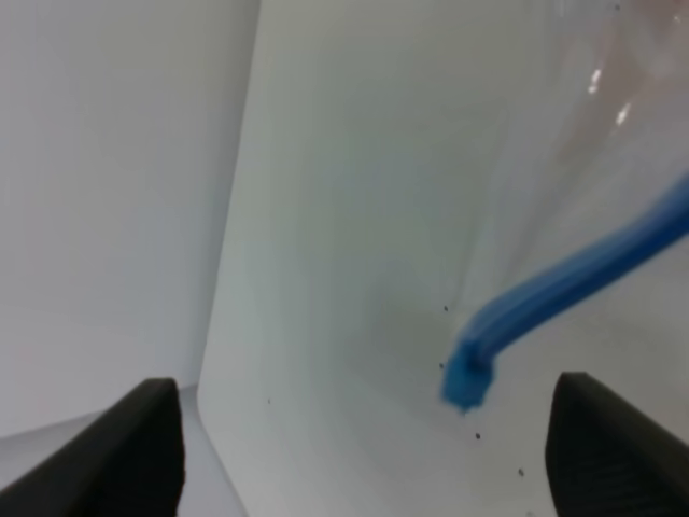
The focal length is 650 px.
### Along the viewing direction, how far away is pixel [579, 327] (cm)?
Depth: 26.4cm.

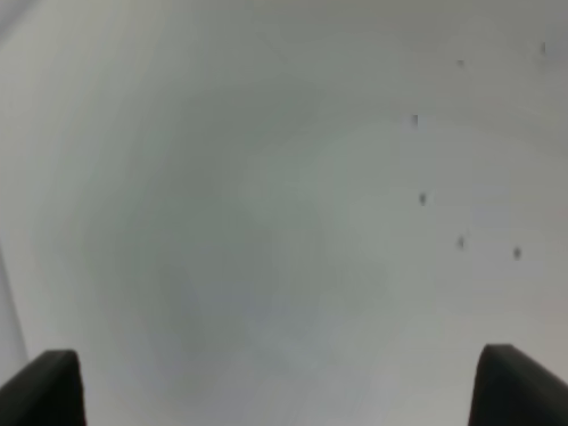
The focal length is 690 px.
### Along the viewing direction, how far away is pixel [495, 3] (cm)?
Depth: 30.7cm.

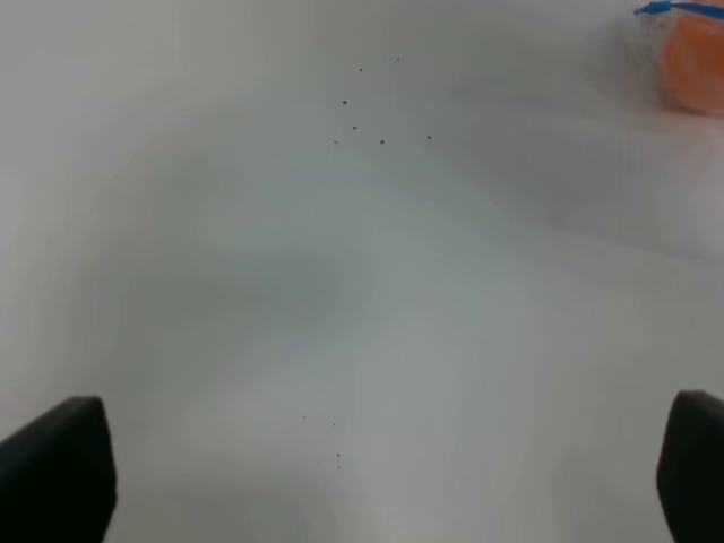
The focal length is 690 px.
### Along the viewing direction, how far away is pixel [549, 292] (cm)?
Depth: 41.2cm.

